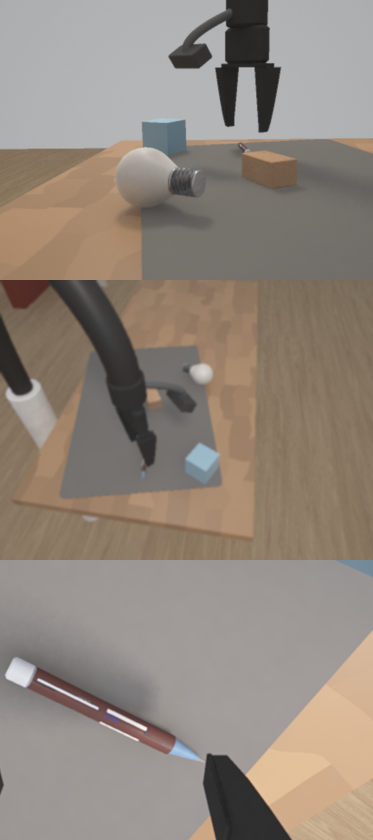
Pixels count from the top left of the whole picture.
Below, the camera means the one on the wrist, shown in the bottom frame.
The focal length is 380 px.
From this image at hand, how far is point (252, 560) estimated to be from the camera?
14.2 cm

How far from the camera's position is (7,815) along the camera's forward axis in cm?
18.8

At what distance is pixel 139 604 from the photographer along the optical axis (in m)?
0.143

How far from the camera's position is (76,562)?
131 millimetres

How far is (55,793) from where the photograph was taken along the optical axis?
7.27 inches

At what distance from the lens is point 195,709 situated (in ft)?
0.562

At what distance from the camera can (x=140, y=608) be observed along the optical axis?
144 millimetres

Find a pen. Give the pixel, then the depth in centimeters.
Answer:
(96, 709), 15.3 centimeters

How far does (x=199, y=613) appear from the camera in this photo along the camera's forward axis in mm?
149
